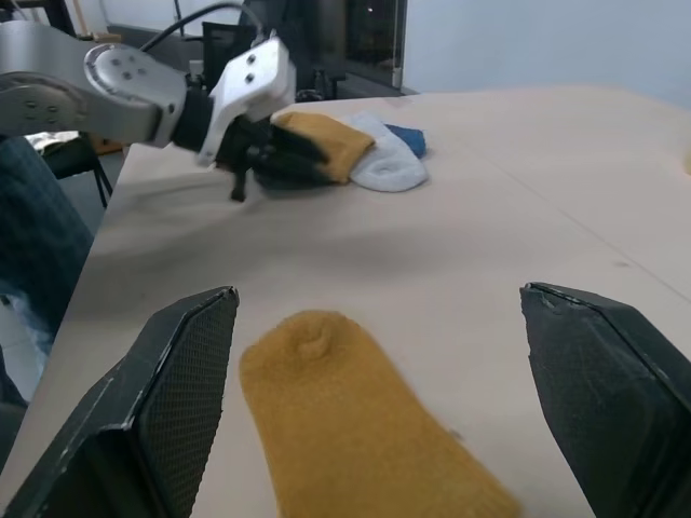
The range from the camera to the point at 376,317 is 25.4 cm.
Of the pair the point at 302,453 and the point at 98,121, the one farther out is the point at 98,121.
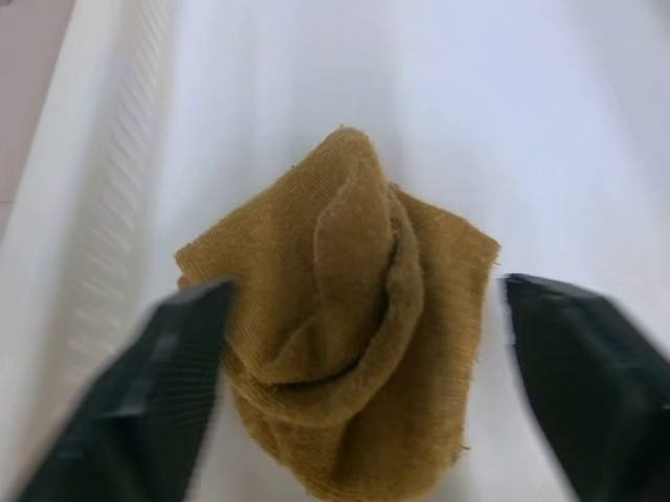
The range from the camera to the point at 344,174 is 10.3 cm.
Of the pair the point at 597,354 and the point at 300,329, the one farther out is the point at 300,329.
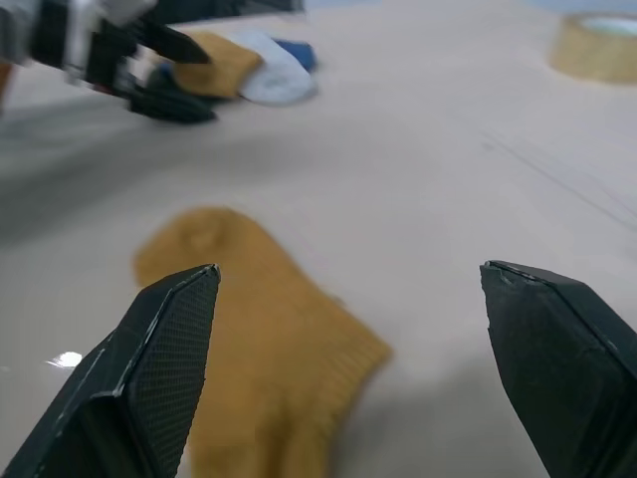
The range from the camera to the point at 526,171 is 28.0 cm.
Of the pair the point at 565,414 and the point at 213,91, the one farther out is the point at 213,91.
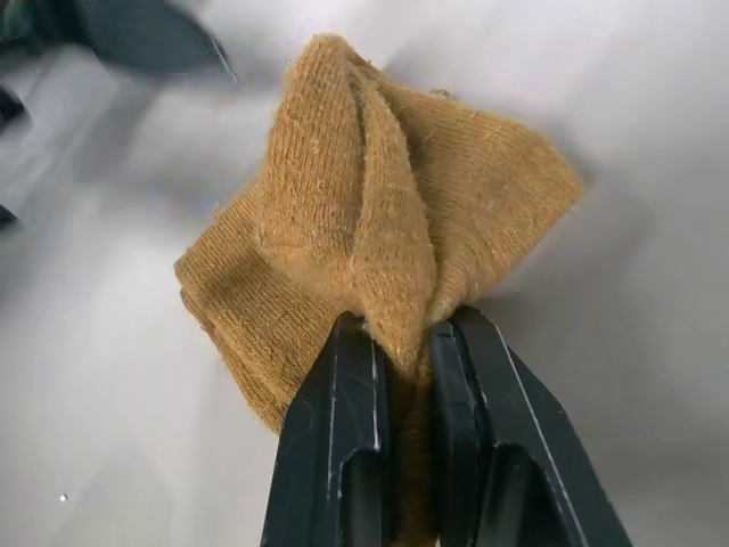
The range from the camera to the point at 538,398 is 6.4 cm.
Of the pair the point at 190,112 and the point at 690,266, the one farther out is the point at 190,112.
